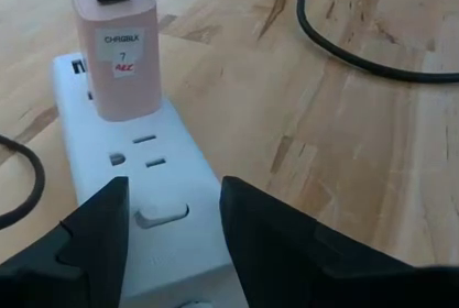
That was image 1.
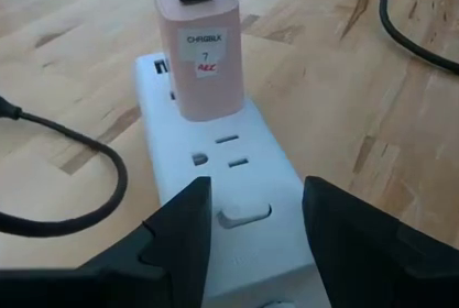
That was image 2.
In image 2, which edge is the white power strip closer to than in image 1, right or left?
right
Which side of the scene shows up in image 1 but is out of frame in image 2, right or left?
right
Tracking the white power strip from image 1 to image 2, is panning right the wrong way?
no
